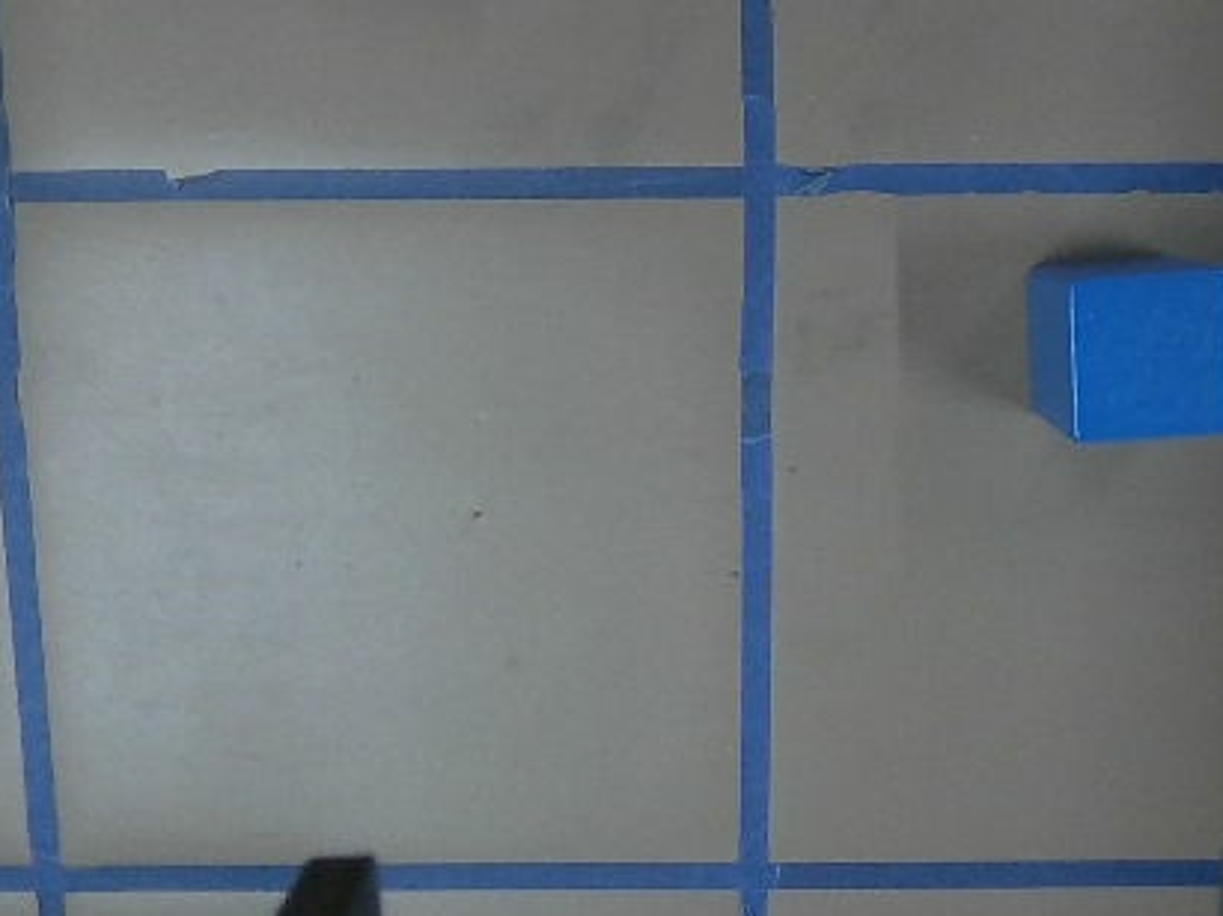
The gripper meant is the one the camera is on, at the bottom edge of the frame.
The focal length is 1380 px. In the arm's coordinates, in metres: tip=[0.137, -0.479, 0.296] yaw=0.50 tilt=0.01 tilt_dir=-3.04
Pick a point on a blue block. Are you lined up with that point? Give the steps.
Blue block: pixel (1132, 337)
Where the gripper would land: (738, 475)
Gap right in the image ≈ 0.114 m
Gap up in the image ≈ 0.047 m
Image right, in the arm's axes = (cos(yaw), sin(yaw)) = (cos(0.50), sin(0.50)) = (0.878, 0.479)
Image up, in the arm's axes = (-sin(yaw), cos(yaw)) = (-0.479, 0.878)
Move = gap right · image right + gap up · image up = 0.114 · (0.878, 0.479) + 0.047 · (-0.479, 0.878) = (0.078, 0.096) m
Target = tip + move = (0.137, -0.479) + (0.078, 0.096) = (0.215, -0.383) m
Length of the move = √(0.078² + 0.096²) = 0.124 m
Lined up (within 0.02 m)? 0.124 ≥ 0.02, so no
